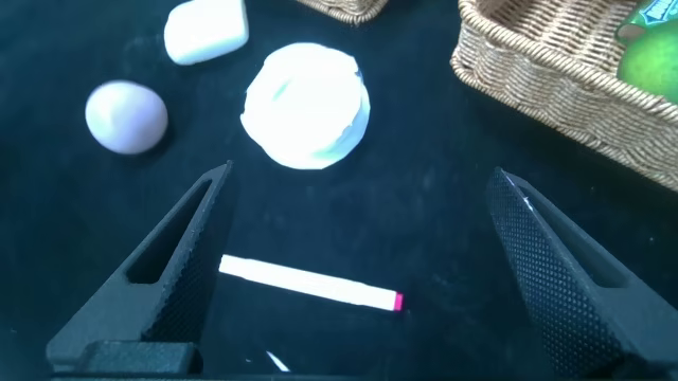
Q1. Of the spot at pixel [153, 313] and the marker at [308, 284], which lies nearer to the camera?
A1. spot at pixel [153, 313]

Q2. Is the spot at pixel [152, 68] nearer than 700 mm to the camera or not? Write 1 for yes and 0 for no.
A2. 1

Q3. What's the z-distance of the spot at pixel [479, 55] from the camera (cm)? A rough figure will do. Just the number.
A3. 25

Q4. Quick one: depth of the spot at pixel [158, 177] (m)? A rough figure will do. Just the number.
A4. 0.33

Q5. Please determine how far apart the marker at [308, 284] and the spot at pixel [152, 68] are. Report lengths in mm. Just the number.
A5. 290

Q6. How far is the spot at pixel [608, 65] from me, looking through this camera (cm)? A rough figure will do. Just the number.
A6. 26

